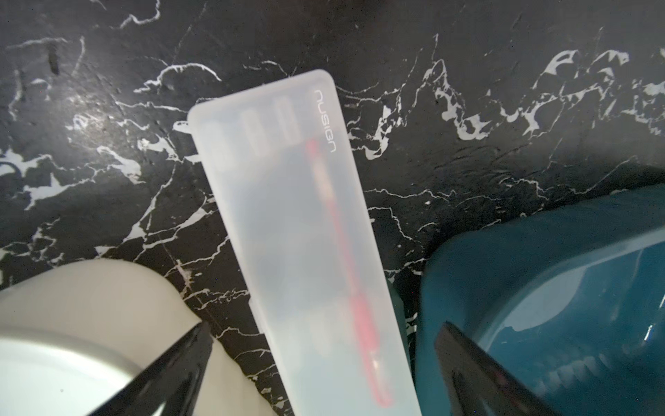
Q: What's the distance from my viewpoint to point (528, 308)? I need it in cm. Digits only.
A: 23.3
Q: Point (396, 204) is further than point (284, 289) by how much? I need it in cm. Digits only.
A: 4.7
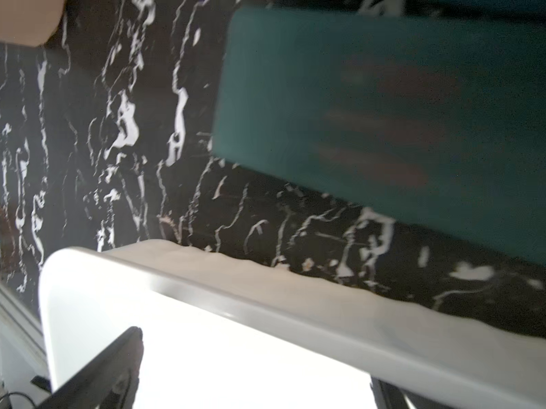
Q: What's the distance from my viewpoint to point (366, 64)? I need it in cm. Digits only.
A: 9.3
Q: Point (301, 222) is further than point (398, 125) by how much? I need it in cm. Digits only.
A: 4.4
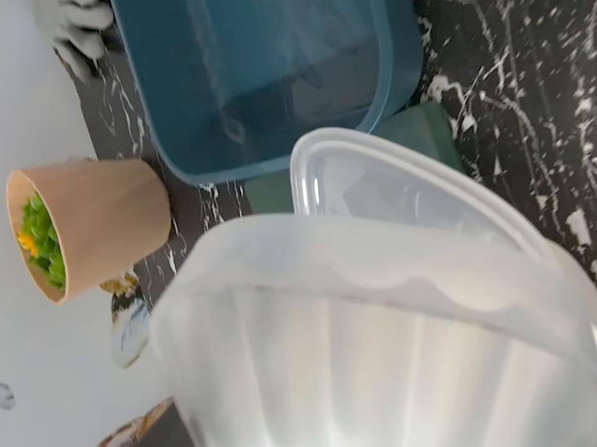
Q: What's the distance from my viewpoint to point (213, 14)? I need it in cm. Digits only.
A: 38.0
